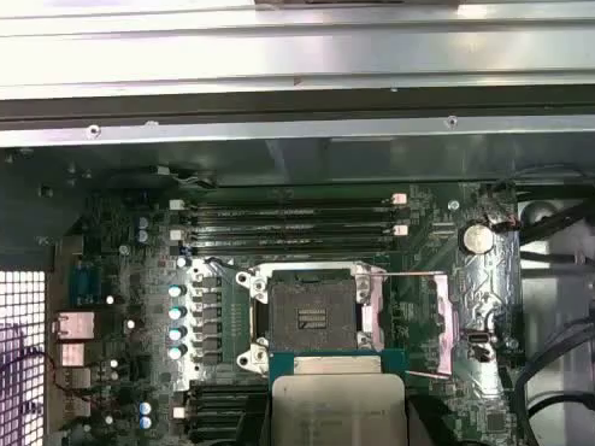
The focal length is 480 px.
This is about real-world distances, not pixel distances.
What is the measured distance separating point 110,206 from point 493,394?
0.292 metres

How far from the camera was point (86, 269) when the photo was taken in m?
0.330

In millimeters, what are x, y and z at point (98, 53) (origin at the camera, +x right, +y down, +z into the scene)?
(-152, -129, 368)

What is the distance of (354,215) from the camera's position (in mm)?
327

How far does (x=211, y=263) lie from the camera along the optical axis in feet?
1.083

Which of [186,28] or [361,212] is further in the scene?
[186,28]

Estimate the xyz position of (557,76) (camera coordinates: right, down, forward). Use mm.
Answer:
(193, -109, 350)

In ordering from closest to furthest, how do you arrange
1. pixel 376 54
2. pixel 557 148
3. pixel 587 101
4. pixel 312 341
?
pixel 587 101
pixel 557 148
pixel 312 341
pixel 376 54

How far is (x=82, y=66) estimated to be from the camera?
36.7cm

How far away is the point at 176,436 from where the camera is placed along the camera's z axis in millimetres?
319

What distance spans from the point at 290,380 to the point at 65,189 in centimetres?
18.7

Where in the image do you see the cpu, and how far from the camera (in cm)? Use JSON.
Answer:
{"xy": [337, 432], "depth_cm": 15.2}

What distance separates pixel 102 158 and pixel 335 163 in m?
0.129

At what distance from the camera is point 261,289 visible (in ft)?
1.063

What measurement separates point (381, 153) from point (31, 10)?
0.304 metres

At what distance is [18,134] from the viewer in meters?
0.188

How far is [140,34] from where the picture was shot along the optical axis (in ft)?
1.214
